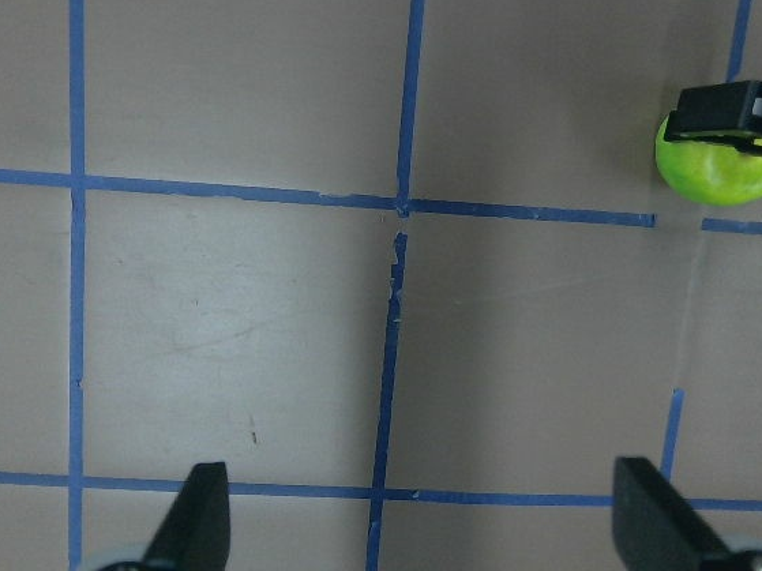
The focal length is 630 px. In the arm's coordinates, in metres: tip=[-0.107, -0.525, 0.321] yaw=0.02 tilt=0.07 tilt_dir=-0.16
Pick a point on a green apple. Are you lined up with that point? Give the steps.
Green apple: at (710, 175)
Spot straight below the gripper: (358, 268)
Gap right in the image: about 0.236 m
Gap up in the image: about 0.066 m
Image right, in the arm's axes = (cos(yaw), sin(yaw)) = (cos(0.02), sin(0.02)) = (1.000, 0.020)
Image up, in the arm's axes = (-sin(yaw), cos(yaw)) = (-0.020, 1.000)
Move = gap right * image right + gap up * image up = 0.236 * (1.000, 0.020) + 0.066 * (-0.020, 1.000) = (0.235, 0.071) m
Target = tip + move = (-0.107, -0.525) + (0.235, 0.071) = (0.128, -0.454) m
Length of the move = sqrt(0.235^2 + 0.071^2) = 0.245 m
Lined up (within 0.02 m)? 0.245 >= 0.02, so no
